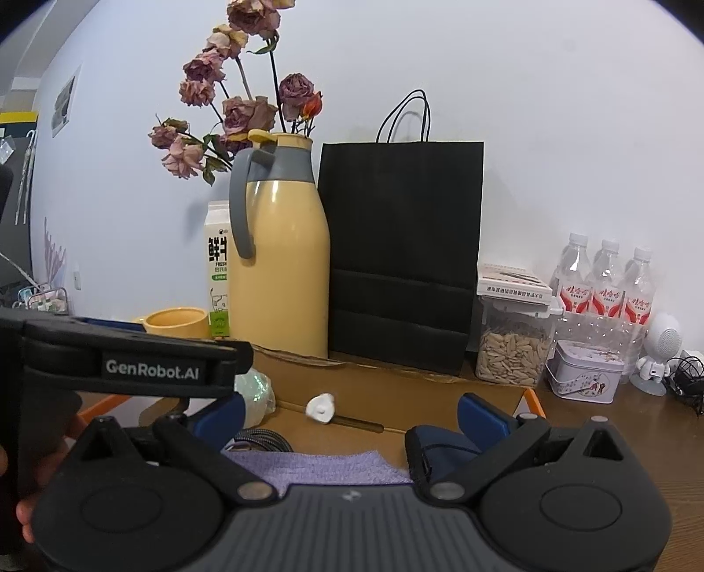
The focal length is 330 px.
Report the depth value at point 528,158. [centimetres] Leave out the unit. 43.2
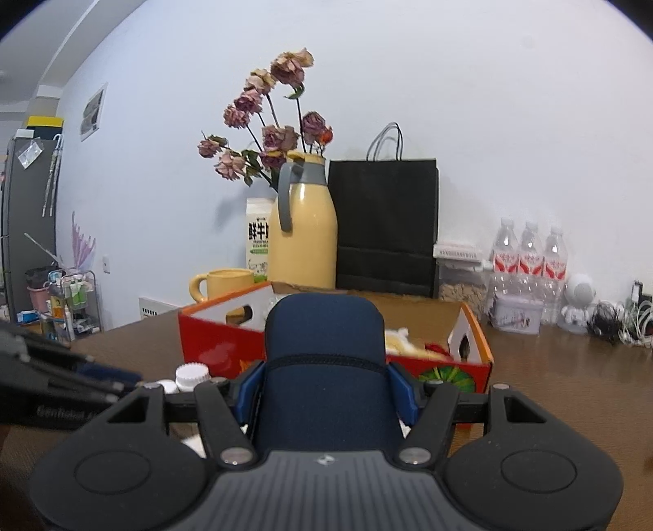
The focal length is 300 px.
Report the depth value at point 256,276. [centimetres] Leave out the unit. 69.9
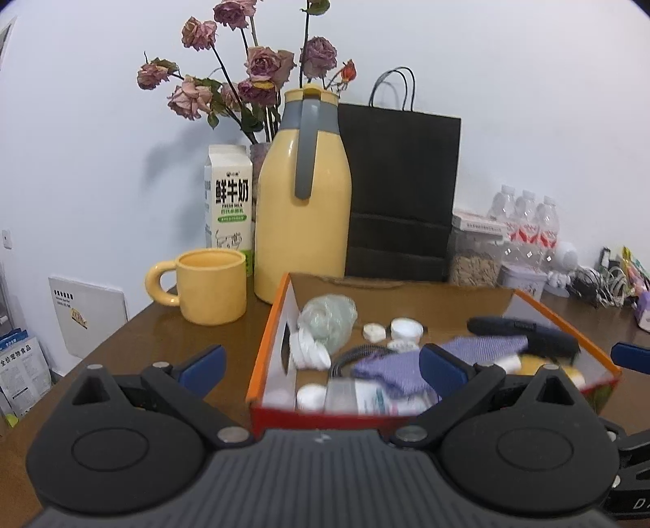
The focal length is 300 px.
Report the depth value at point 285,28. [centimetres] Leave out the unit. 51.1
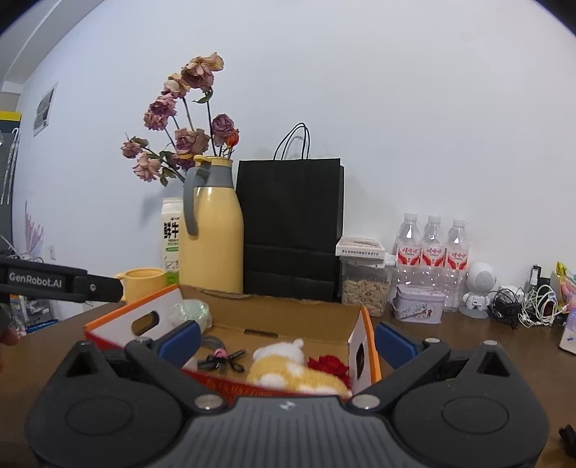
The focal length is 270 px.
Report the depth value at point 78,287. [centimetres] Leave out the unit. 13.3
